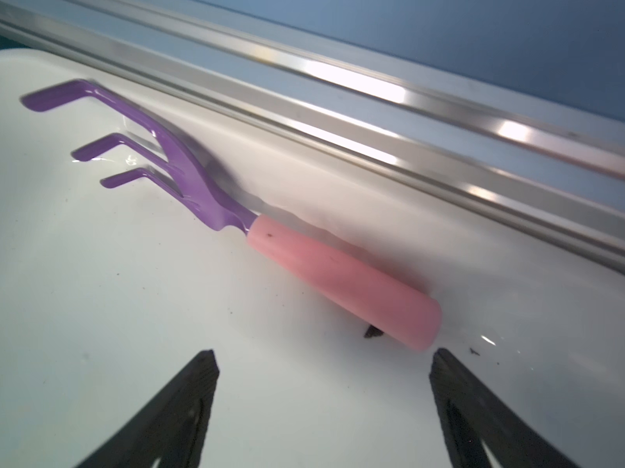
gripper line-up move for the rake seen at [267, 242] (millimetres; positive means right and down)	(-27, -18)
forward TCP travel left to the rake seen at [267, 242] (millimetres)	59
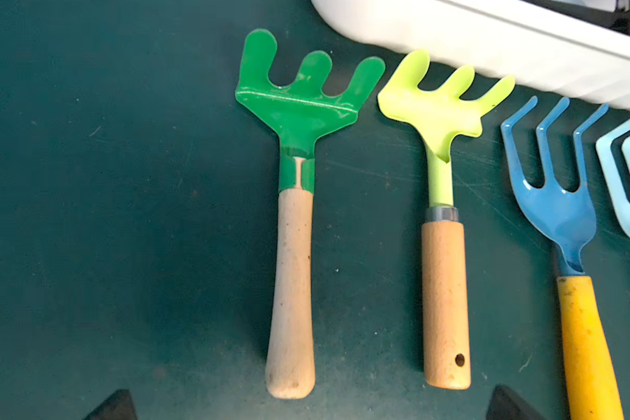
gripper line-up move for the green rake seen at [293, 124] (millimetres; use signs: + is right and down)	(-11, -25)
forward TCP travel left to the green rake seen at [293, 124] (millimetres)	122
